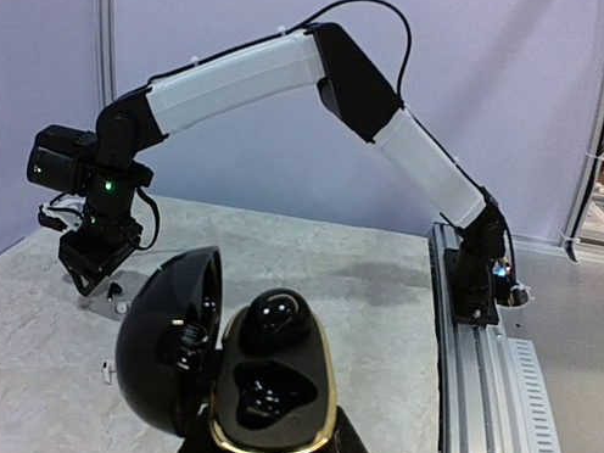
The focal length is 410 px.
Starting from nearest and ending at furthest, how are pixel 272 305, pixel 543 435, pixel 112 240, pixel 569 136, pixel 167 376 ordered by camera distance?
pixel 167 376, pixel 272 305, pixel 543 435, pixel 112 240, pixel 569 136

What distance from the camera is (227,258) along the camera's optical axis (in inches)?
25.49

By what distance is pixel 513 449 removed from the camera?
0.346m

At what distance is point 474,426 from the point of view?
377 millimetres

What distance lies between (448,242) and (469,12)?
16.41 inches

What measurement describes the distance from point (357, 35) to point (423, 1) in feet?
0.446

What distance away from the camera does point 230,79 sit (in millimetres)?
385

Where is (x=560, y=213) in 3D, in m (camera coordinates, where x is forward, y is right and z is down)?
(0.728, 0.522, -0.021)

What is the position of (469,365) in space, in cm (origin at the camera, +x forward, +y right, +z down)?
(46.0, 20.5, 16.9)

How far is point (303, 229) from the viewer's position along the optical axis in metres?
0.752

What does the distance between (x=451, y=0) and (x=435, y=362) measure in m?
0.583

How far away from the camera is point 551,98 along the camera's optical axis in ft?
2.116

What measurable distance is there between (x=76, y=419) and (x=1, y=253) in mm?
404

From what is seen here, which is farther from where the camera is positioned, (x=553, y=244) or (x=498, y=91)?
(x=553, y=244)

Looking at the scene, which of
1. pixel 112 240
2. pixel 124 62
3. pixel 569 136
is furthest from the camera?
pixel 124 62

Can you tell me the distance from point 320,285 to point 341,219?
0.269 metres

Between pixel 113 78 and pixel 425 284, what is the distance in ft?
2.531

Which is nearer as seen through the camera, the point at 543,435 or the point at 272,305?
the point at 272,305

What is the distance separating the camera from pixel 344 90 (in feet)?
1.313

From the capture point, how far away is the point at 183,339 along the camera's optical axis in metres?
0.074

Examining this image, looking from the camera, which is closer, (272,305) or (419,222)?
(272,305)

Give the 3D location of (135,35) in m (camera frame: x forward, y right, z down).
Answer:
(0.774, -0.352, -0.409)

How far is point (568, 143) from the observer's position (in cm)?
66.9
